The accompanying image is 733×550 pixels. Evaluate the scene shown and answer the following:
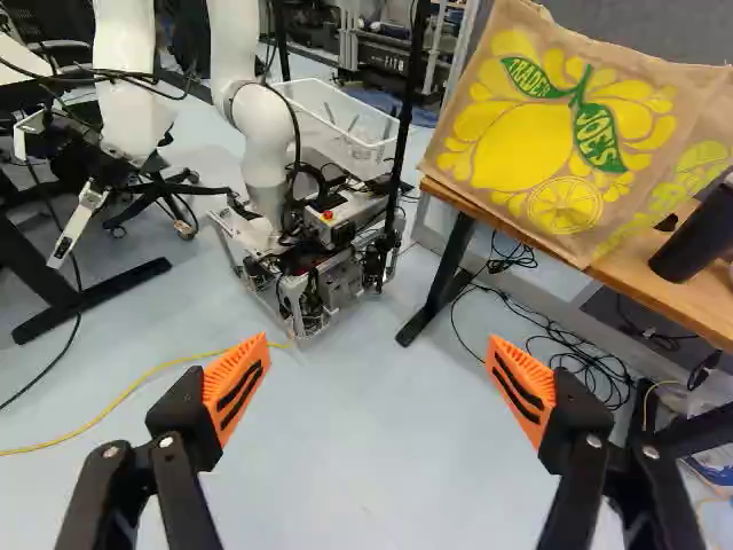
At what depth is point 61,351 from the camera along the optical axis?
0.993m

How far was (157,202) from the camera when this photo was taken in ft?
5.338

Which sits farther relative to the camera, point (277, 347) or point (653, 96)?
point (277, 347)

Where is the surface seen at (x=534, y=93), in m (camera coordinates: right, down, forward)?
(0.297, -0.363, 0.509)

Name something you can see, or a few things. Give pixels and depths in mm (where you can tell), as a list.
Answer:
- paper bag (556, 126): 501 mm
- yellow cord (125, 394)
- white bin (338, 120)

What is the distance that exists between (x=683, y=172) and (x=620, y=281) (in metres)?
0.198

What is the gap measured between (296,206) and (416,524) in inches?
39.77

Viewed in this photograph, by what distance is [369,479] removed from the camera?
828mm

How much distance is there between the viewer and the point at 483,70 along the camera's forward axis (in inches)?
20.62

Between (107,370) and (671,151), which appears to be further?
(107,370)

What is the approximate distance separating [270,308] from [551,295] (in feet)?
4.099

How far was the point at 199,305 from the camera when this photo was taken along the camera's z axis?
1189 millimetres

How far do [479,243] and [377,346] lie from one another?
710mm

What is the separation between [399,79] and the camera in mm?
3041

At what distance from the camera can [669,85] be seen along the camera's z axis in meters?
0.377

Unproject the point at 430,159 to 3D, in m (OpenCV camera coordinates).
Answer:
(0.129, -0.305, 0.663)

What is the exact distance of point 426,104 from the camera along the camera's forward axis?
319.2cm

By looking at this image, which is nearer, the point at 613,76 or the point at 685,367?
the point at 613,76
